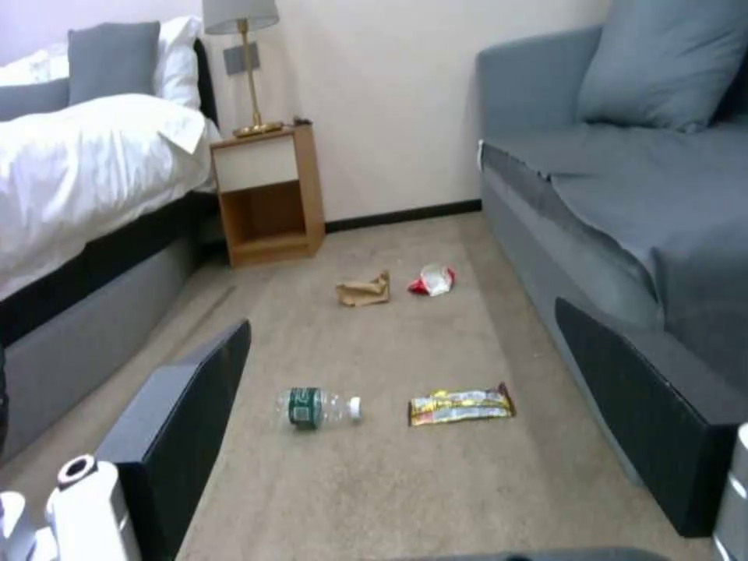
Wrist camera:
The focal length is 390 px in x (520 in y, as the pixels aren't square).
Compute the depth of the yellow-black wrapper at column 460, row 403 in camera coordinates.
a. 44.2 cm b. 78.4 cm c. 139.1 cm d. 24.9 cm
b. 78.4 cm

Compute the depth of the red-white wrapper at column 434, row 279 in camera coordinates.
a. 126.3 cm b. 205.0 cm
a. 126.3 cm

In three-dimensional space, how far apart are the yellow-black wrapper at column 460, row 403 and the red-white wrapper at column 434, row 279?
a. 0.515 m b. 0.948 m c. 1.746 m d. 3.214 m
a. 0.515 m

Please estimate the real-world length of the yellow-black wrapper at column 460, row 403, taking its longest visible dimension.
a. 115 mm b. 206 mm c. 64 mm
b. 206 mm

